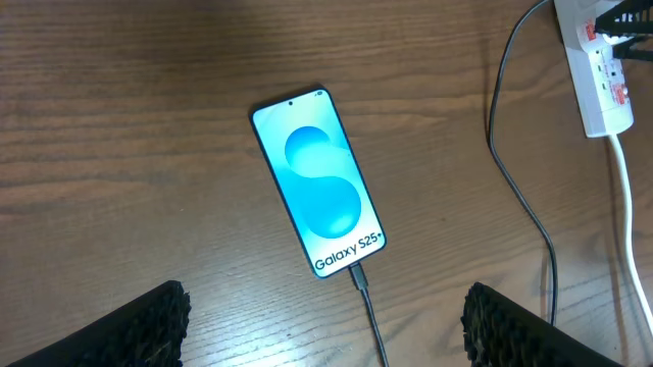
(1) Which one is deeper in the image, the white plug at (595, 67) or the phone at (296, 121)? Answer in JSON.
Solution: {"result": "white plug"}
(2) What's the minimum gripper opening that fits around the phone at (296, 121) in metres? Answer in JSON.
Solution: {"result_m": 0.074}
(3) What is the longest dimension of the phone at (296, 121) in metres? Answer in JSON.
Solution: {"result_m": 0.157}
